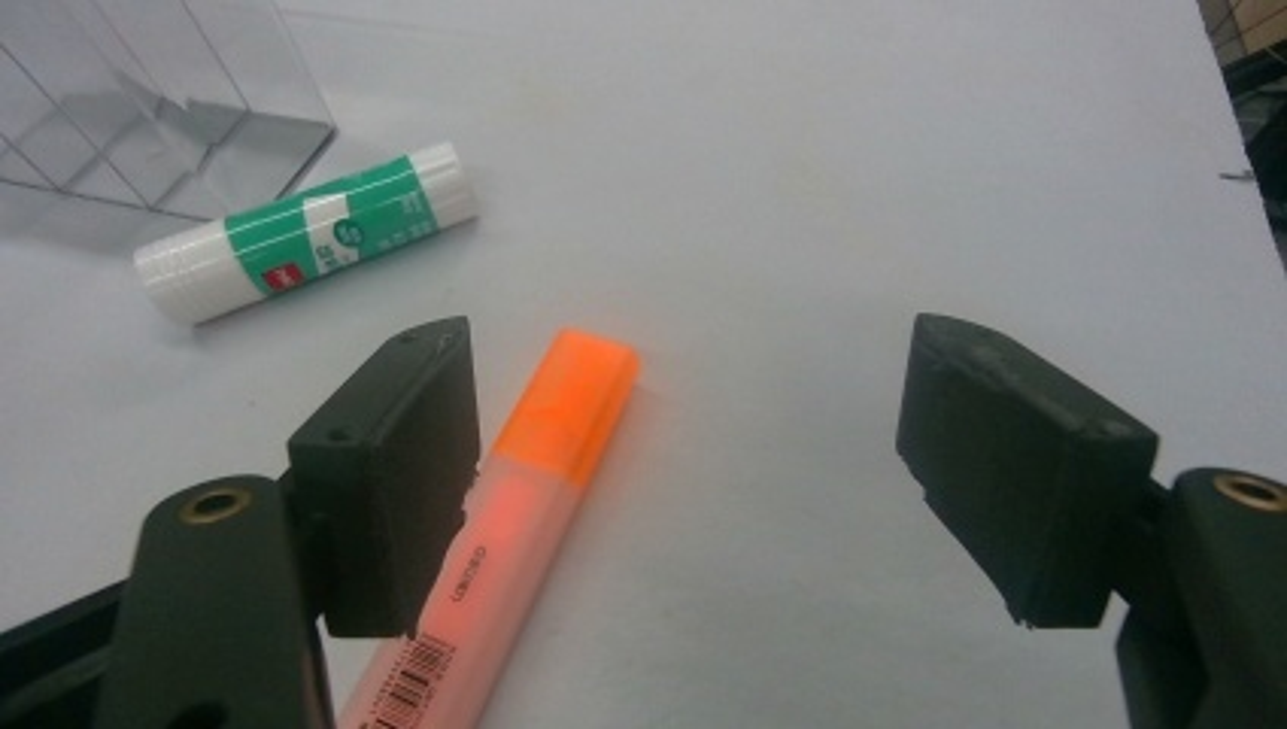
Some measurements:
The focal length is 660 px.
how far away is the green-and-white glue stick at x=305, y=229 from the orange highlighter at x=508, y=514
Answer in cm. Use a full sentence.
The estimated distance from the green-and-white glue stick at x=305, y=229 to the orange highlighter at x=508, y=514 is 11.1 cm.
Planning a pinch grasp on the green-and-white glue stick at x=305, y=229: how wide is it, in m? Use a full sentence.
To fit around the green-and-white glue stick at x=305, y=229, the fingers should spread 0.024 m.
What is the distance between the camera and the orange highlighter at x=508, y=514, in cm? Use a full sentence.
In camera coordinates, the orange highlighter at x=508, y=514 has a depth of 14.7 cm.
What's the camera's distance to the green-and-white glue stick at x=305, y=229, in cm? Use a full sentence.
The distance from the camera to the green-and-white glue stick at x=305, y=229 is 19.3 cm.
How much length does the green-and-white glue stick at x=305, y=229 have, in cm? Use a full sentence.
The physical length of the green-and-white glue stick at x=305, y=229 comes to roughly 9.6 cm.
